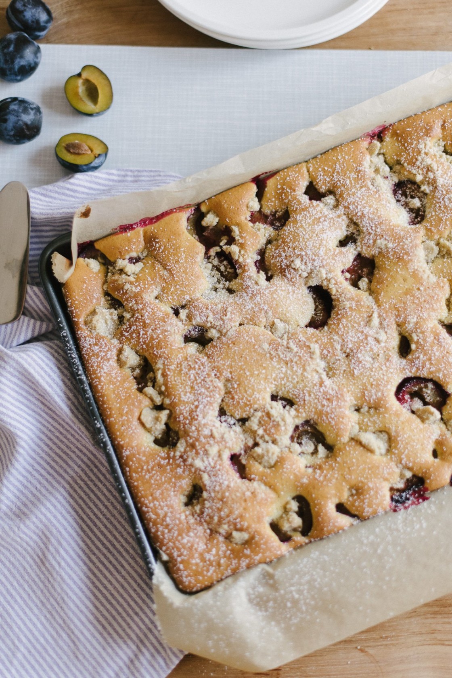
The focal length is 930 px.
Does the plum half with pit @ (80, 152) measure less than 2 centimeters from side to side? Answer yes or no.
no

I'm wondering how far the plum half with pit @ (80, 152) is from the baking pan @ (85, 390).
It comes to 21.6 centimeters.

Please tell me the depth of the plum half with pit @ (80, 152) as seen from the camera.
Somewhere near 78.3 centimeters.

